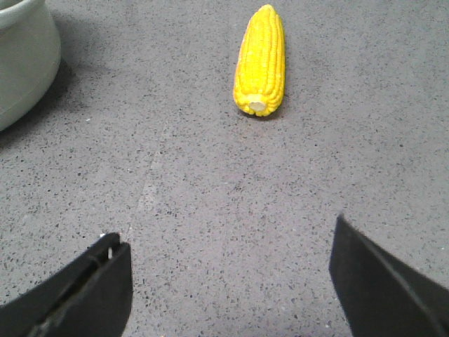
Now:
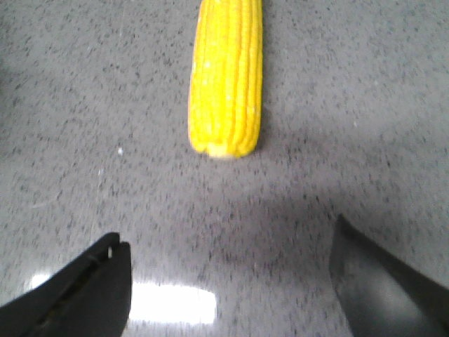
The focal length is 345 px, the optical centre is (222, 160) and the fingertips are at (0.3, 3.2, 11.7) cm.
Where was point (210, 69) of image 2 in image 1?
[252, 54]
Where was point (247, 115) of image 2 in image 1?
[275, 78]
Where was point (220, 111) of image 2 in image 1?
[258, 72]
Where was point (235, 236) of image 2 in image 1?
[264, 164]
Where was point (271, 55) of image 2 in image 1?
[289, 71]
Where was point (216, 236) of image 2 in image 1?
[249, 164]
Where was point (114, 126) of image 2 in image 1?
[177, 99]
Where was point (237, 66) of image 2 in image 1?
[269, 53]
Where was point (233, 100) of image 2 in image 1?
[266, 68]
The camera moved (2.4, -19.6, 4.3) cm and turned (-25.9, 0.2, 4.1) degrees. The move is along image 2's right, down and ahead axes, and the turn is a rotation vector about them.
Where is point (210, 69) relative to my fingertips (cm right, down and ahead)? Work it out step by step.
In image 1: (252, 54)
Lens distortion: small
Corrected for the turn = (252, 54) rotated by (25.9, -0.2, -4.1) degrees = (243, -164)
Parallax in y = -164 - 69 = -233 px
Pixels from centre = -164 - 160 = -324 px
Depth = (focal length · move down - pixels from centre · move ahead) / parallax = (345 · (-19.6) - (-324) · 4.3) / (-233) = (-6762 - (-1393.2)) / (-233) = -5368.8 / (-233) = 23.0 cm
Right of the camera = (x - centre x) · depth / focal length = (210 - 222) · 23.0 / 345 = -0.8 cm
Down from the camera = (y - centre y) · depth / focal length = (69 - 160) · 23.0 / 345 = -6.1 cm
Offset = (right, down, depth) - fingertips = (-0.8, -6.1, 23.0) - (0.3, 3.2, 11.7) = (-1.1, -9.3, 11.3) cm
Between the fingers? no
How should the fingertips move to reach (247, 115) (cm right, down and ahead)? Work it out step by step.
In image 1: (275, 78)
Lens distortion: small
Corrected for the turn = (275, 78) rotated by (25.9, -0.2, -4.1) degrees = (273, -127)
Parallax in y = -127 - 115 = -242 px
Pixels from centre = -127 - 160 = -287 px
Depth = (focal length · move down - pixels from centre · move ahead) / parallax = (345 · (-19.6) - (-287) · 4.3) / (-242) = (-6762 - (-1234.1)) / (-242) = -5527.9 / (-242) = 22.8 cm
Right of the camera = (x - centre x) · depth / focal length = (247 - 222) · 22.8 / 345 = 1.7 cm
Down from the camera = (y - centre y) · depth / focal length = (115 - 160) · 22.8 / 345 = -3.0 cm
Offset = (right, down, depth) - fingertips = (1.7, -3.0, 22.8) - (0.3, 3.2, 11.7) = (1.4, -6.2, 11.1) cm
Between the fingers? no
